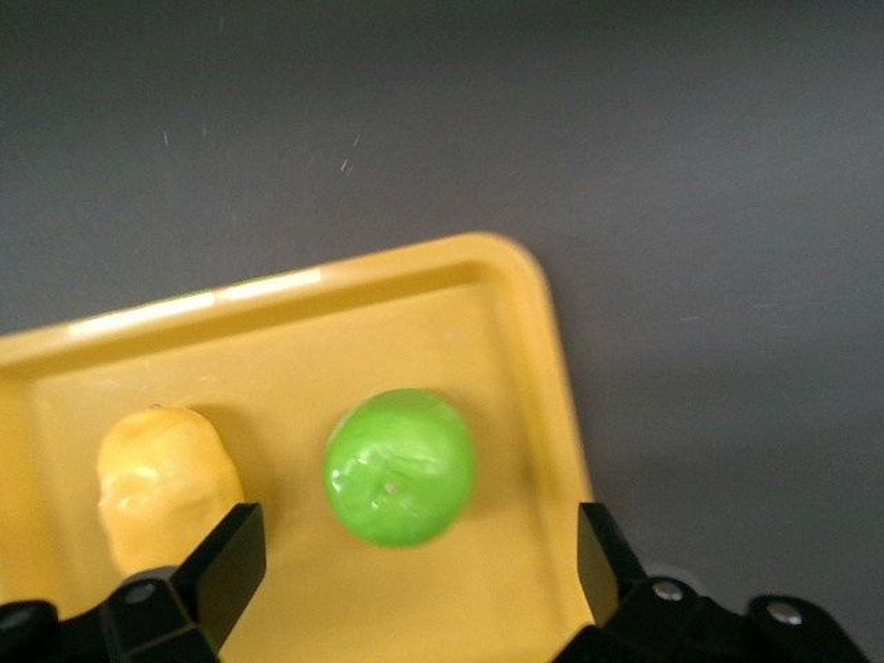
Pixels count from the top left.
**Question:** What's the green apple's width?
(A) 0.04 m (B) 0.07 m
**Answer:** B

**Question:** How much distance lies between the potato seen at (163, 486) and the green apple seen at (402, 468), point to point?
(A) 0.11 m (B) 0.06 m
**Answer:** A

